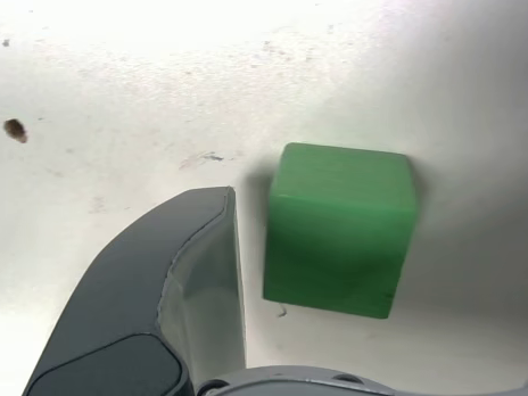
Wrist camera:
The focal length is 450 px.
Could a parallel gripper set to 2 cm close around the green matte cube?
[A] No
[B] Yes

[A] No

